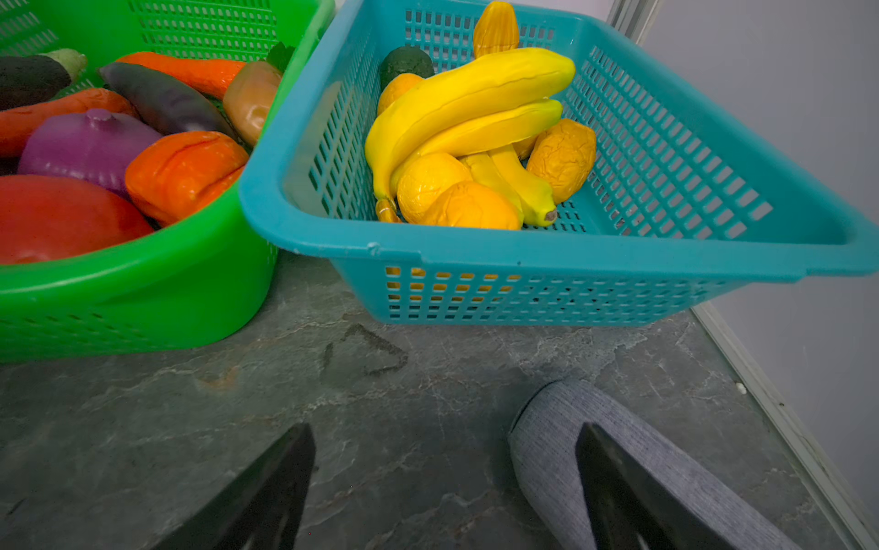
**Question:** lateral delta fingertips to the blue basket at (694, 214)
**Answer:** 166mm right

**Question:** Project the fingertip-to-blue basket at (694, 214) vector onto the approach axis: how long is it?
**Answer:** about 130mm

**Question:** I'm the arm. In my wrist camera, how far is the blue basket at (694, 214) above or below where I'm pointing?
**Answer:** 24mm up

